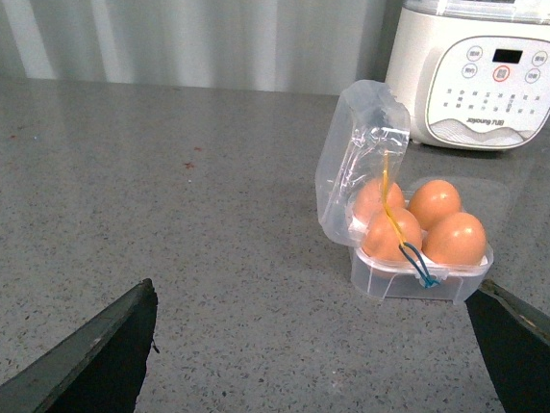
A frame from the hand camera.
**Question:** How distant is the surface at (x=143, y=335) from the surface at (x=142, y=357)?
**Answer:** 0.5 cm

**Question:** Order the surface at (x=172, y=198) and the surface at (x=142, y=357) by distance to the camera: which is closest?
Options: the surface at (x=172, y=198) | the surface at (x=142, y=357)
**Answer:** the surface at (x=142, y=357)

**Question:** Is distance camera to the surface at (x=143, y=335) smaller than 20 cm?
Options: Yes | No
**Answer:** Yes

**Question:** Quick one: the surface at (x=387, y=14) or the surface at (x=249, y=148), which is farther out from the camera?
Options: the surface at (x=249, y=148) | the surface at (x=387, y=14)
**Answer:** the surface at (x=387, y=14)

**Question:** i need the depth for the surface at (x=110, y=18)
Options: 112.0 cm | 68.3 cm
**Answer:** 68.3 cm

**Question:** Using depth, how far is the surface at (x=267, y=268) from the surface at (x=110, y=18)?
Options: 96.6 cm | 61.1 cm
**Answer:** 61.1 cm

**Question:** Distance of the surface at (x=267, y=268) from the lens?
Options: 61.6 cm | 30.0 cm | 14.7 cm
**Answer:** 30.0 cm

